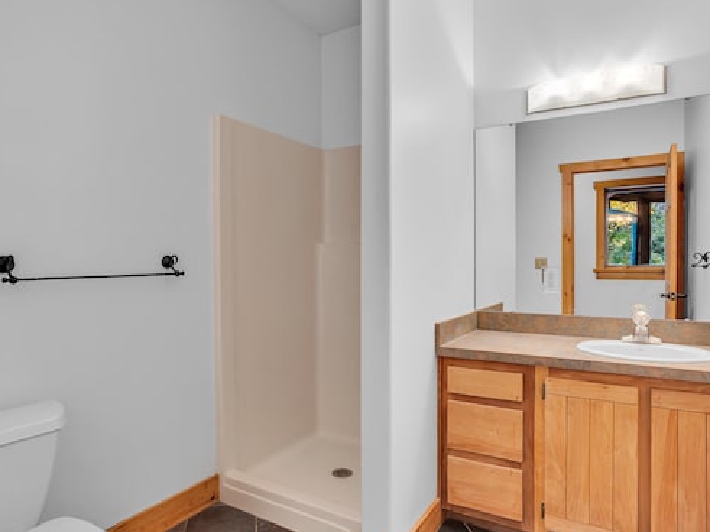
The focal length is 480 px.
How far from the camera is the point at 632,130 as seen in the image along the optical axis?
86.5 inches

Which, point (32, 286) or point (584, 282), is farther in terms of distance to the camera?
point (584, 282)

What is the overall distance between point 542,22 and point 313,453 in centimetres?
263

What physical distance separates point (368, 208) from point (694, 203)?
1.46 m

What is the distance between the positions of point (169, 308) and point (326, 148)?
147cm

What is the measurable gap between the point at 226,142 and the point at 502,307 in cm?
162

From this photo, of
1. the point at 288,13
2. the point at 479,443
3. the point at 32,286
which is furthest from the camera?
the point at 288,13

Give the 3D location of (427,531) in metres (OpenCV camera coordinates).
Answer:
(0.30, 1.11, 1.98)

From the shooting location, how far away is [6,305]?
1.60 metres

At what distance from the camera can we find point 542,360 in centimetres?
188

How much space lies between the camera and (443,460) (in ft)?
6.89

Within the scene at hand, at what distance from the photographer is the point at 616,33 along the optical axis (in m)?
2.25

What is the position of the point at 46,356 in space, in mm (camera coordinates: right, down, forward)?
(-1081, 319, 1706)

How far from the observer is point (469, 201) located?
2481 millimetres

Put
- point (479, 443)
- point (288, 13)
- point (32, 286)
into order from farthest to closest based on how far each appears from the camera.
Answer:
point (288, 13) > point (479, 443) > point (32, 286)

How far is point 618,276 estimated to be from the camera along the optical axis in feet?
7.41

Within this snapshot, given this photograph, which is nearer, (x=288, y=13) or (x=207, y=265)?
(x=207, y=265)

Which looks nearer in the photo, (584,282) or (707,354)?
(707,354)

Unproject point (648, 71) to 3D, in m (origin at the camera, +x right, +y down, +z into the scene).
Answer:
(1.31, -0.87, 2.16)

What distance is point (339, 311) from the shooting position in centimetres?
306

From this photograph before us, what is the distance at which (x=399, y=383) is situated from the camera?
179 centimetres

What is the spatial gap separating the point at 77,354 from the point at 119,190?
2.15 feet

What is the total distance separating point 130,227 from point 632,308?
2.23 metres
